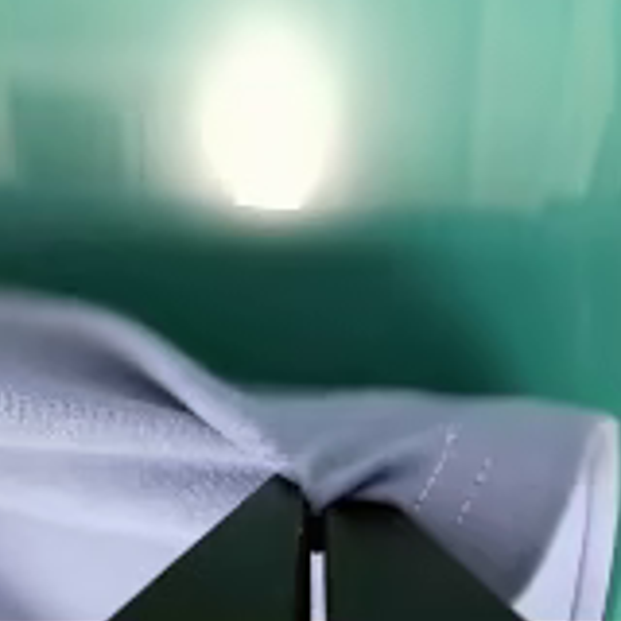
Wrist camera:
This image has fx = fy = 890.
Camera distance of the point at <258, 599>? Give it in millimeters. 109 mm
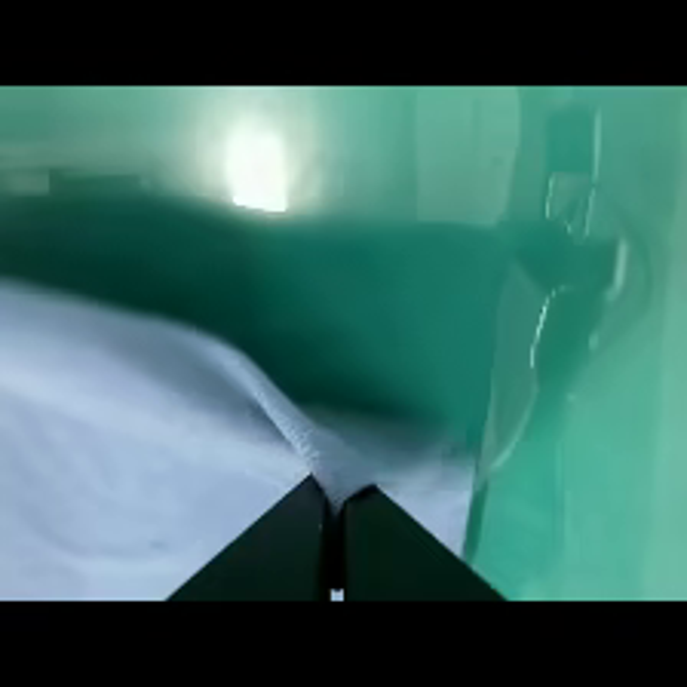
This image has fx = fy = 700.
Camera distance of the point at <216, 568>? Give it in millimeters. 114 mm
